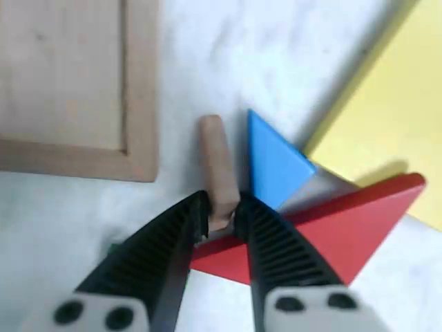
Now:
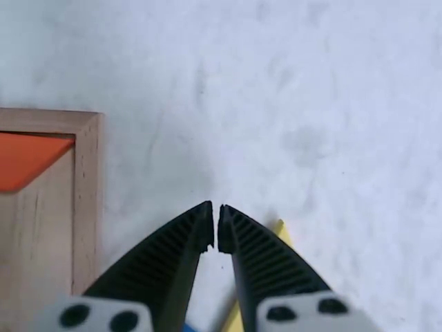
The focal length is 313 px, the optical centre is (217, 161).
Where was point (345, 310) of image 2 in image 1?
on the gripper
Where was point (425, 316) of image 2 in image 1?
out of view
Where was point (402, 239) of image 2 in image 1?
out of view
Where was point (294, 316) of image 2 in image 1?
on the gripper
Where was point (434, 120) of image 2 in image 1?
out of view
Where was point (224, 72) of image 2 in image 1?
out of view
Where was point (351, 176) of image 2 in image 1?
out of view
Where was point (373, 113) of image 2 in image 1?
out of view
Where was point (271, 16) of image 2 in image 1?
out of view
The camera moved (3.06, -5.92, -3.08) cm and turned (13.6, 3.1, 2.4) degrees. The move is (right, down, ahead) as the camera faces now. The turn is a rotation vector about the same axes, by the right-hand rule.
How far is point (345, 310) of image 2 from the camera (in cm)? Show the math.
Same point in image 1: it moves with the camera, so can't triangulate
Estimated depth ≈ 7.5 cm
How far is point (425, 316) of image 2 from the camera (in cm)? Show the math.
Same point in image 1: out of view, so can't triangulate
Estimated depth ≈ 15.8 cm
